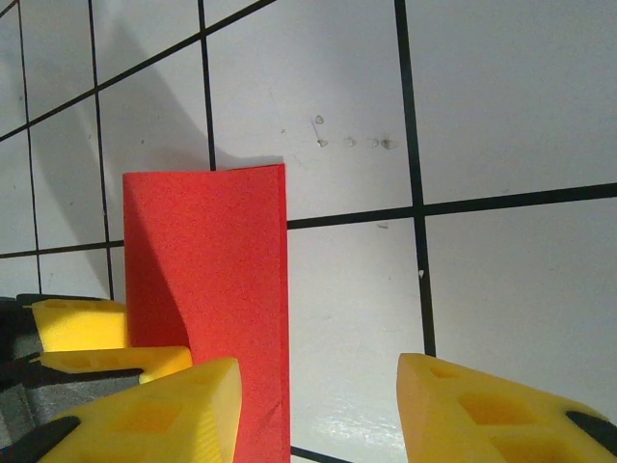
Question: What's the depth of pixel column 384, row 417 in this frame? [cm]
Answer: 14.5 centimetres

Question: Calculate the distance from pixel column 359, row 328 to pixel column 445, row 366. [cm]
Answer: 6.9 centimetres

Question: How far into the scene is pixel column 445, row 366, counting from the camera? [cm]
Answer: 8.1 centimetres

